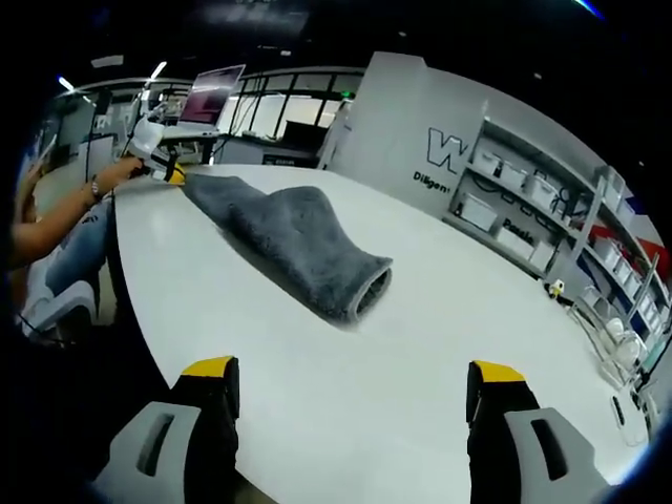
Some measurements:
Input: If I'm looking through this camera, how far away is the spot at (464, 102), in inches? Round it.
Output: Looking through the camera, the spot at (464, 102) is about 78 in away.
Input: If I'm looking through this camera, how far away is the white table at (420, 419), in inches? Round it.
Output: Looking through the camera, the white table at (420, 419) is about 6 in away.
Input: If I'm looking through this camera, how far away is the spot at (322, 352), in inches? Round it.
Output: Looking through the camera, the spot at (322, 352) is about 7 in away.
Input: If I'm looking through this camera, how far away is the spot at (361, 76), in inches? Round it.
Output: Looking through the camera, the spot at (361, 76) is about 113 in away.
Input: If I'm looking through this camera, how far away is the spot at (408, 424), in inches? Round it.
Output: Looking through the camera, the spot at (408, 424) is about 5 in away.
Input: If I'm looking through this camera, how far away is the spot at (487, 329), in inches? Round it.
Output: Looking through the camera, the spot at (487, 329) is about 12 in away.
